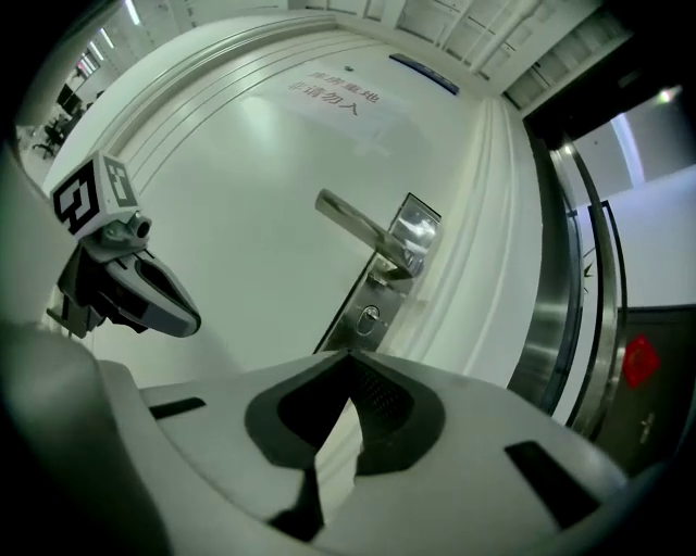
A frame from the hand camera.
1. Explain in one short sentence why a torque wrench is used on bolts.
It tightens bolts to a set torque so they are neither too loose nor too tight.
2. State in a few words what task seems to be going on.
Opening a door, it seems
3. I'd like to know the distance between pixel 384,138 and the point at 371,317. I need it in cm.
roughly 31.8 cm
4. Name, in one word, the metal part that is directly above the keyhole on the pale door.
Handle
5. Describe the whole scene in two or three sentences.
A wide fisheye view shows a pale door with a metal lever handle and a paper notice with red Chinese characters. A gripper fills the bottom of the view, and another gripper-like device with a black and white square marker is on the left. Part of an office is visible at the far left, and a dark door with a red decoration is at the right.
